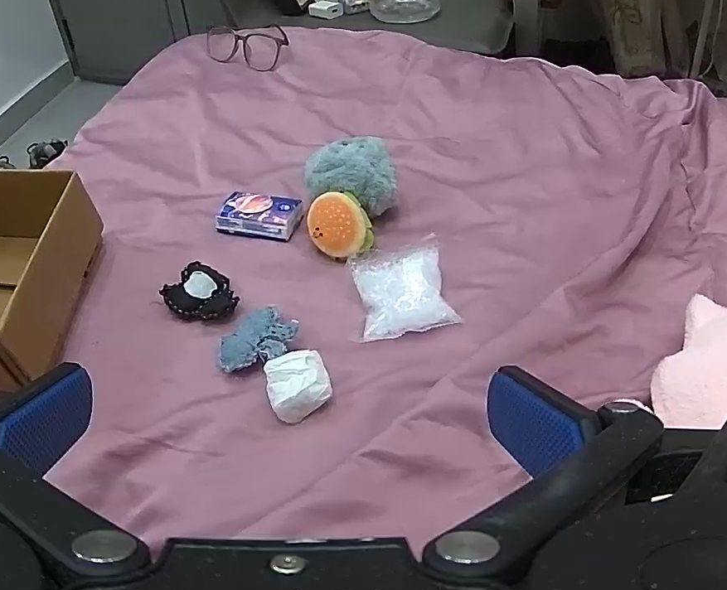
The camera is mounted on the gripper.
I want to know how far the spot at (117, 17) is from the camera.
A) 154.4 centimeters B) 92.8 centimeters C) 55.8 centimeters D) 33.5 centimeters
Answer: A) 154.4 centimeters
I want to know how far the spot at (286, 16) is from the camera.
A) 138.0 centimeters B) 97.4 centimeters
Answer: B) 97.4 centimeters
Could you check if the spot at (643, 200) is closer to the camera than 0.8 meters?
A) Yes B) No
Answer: A) Yes
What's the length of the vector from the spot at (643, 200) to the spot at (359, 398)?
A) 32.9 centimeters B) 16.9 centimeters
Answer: A) 32.9 centimeters
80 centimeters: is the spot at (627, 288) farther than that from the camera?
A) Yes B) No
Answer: B) No
